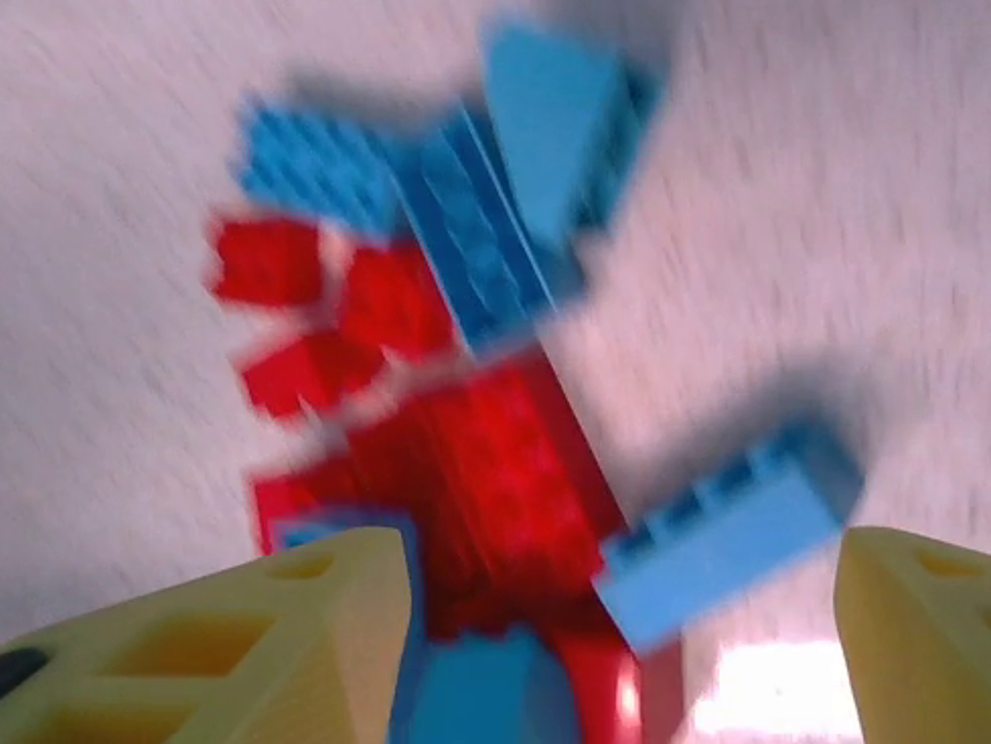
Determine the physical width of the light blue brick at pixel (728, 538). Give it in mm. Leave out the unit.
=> 26
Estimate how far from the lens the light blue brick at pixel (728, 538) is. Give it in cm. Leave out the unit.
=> 18.1
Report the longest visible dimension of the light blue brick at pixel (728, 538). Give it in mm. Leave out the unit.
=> 72
